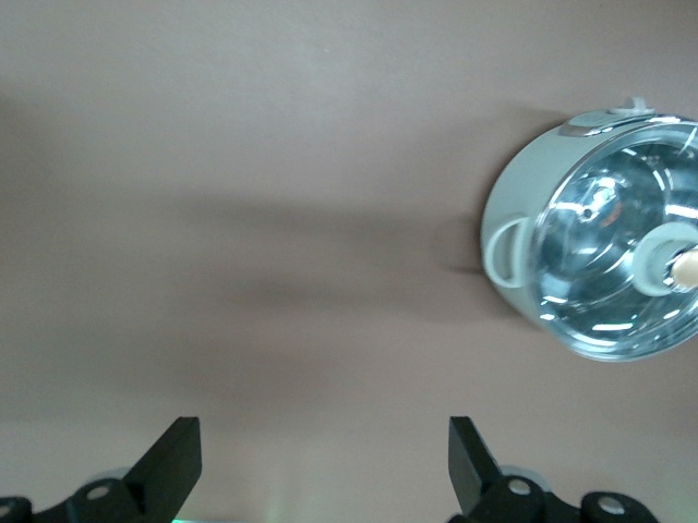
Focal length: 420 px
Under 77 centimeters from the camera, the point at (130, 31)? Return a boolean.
True
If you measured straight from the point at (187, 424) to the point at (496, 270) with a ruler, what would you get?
35.2 centimeters.
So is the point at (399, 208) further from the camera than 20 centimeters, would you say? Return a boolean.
True
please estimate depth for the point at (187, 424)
14.3 centimeters.
